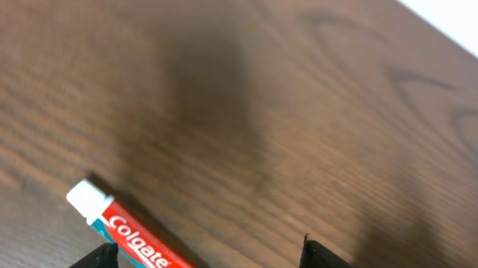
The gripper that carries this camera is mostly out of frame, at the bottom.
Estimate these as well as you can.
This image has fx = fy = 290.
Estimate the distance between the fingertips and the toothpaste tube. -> 9.8 cm
